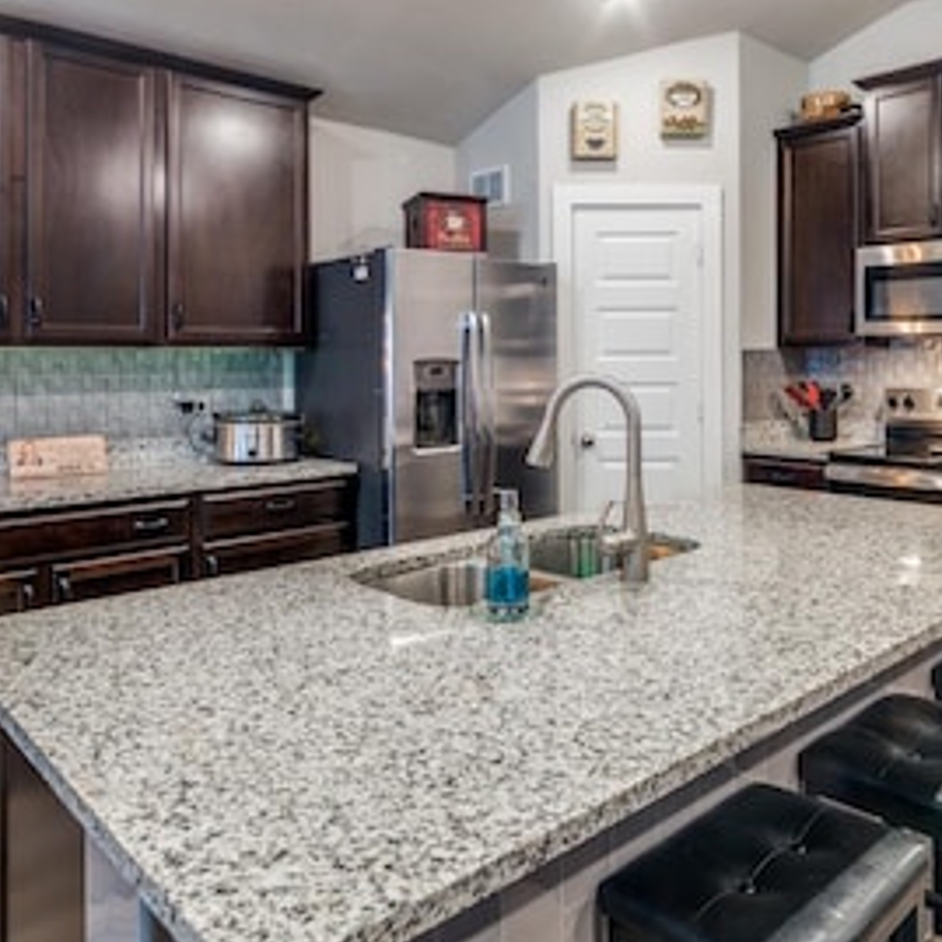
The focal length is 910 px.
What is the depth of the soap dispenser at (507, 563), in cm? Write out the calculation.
Edge pixels: (508, 489), (507, 620)
Real span ≈ 22.4 cm
Apparent span = sqrt((508 - 507)^2 + (620 - 489)^2) = 131 px
Depth = focal length * real span / apparent span = 910 * 22.4 / 131 = 155.6 cm
